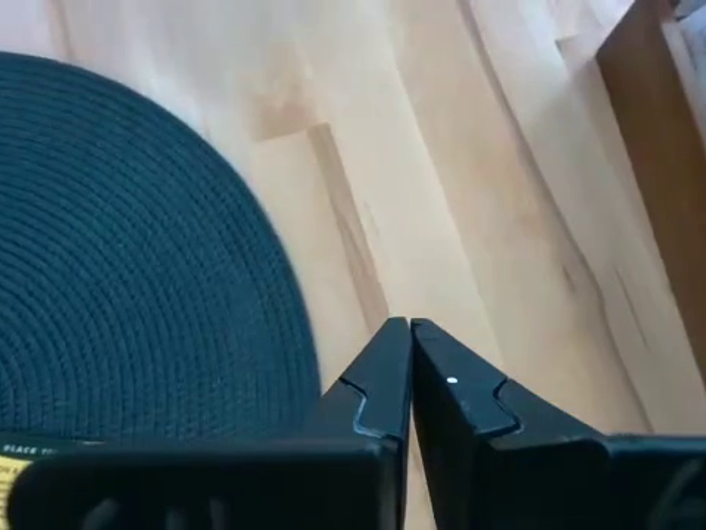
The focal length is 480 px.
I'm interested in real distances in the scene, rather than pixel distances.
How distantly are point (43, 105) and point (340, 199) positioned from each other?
16.0cm

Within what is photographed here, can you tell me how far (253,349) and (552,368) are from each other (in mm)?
140

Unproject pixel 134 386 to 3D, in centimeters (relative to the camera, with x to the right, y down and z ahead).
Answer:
(-9.9, 5.5, 22.1)

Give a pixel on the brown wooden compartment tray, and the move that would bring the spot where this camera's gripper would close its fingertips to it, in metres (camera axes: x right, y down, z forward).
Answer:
(669, 192), offset (0.134, -0.053, 0.109)

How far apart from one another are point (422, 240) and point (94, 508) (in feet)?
0.683

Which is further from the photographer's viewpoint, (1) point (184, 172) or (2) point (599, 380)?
(1) point (184, 172)

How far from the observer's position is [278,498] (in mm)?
35

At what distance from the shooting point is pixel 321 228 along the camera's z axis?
0.775ft

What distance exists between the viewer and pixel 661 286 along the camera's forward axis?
0.749 feet

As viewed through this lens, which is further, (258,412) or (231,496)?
(258,412)

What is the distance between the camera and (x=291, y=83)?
0.252 metres

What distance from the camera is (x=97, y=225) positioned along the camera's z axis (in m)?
0.237

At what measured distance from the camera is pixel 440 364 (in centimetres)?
8.1

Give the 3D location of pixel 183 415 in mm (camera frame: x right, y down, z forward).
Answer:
(-76, 68, 218)

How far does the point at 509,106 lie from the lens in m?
0.248

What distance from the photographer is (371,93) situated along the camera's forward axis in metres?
0.251

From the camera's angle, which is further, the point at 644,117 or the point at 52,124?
the point at 52,124

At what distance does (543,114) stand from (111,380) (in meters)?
0.249
